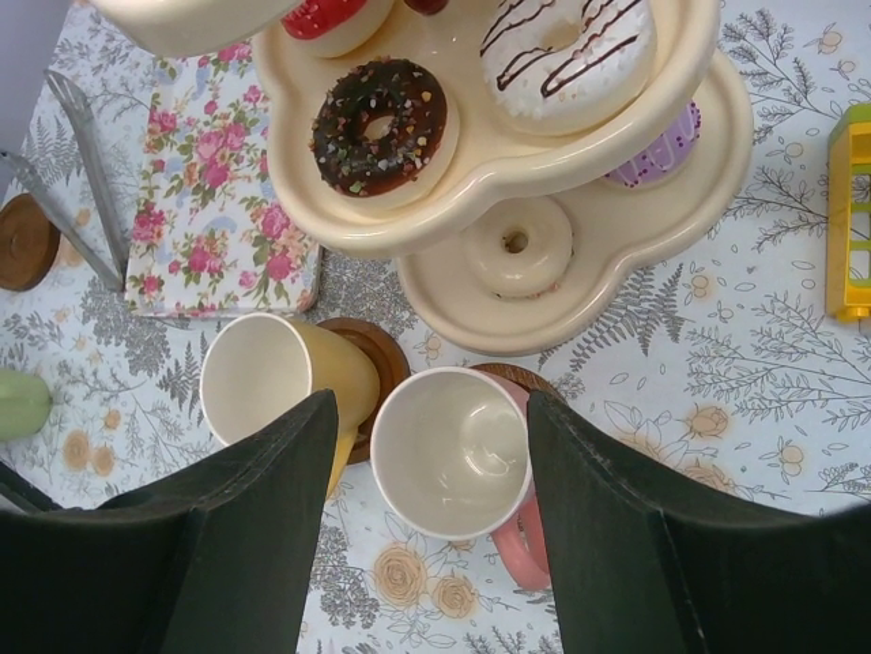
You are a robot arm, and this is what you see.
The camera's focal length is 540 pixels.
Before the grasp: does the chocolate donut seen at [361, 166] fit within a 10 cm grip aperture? yes
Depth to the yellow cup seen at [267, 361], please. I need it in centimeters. 34.2 cm or so.
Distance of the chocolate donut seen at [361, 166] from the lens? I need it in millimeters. Approximately 226 mm.
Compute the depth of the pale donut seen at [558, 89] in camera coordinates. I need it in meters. It's about 0.196 m away.
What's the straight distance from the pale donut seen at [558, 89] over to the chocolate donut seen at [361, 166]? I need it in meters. Somewhere around 0.085 m.
